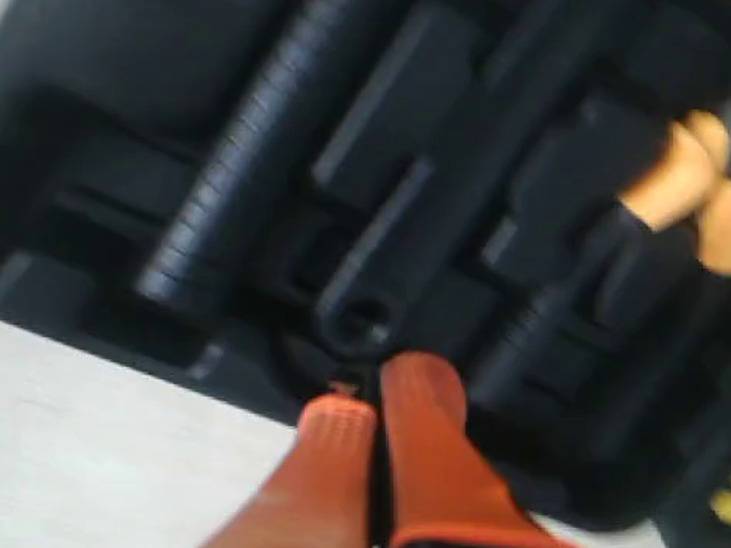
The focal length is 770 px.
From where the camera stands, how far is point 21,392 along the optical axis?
211 millimetres

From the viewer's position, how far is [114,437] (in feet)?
0.71

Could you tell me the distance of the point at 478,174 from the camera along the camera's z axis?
180 mm

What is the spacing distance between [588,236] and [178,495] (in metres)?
0.13

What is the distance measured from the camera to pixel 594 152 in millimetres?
183

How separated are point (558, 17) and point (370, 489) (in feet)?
0.40

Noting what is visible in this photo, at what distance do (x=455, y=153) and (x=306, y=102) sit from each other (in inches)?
1.44

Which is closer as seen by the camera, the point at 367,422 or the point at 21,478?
the point at 367,422

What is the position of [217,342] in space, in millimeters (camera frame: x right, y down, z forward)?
(-35, 16, 188)

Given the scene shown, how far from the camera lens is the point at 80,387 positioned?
0.21 meters

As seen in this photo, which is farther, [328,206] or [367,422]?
[328,206]

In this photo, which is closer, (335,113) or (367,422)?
(367,422)

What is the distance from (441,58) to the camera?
0.552 feet

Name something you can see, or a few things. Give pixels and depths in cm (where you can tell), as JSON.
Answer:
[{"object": "ribbed black handle", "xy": [277, 105], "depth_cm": 16.7}, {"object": "adjustable wrench", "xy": [425, 224], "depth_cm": 18.2}, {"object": "ring", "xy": [360, 325]}]

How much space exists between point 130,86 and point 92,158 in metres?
0.02

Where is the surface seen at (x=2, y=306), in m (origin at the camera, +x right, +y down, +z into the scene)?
(-0.082, 0.007, 0.179)

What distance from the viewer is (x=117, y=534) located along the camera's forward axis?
0.748 ft

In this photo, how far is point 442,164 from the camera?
0.582 ft
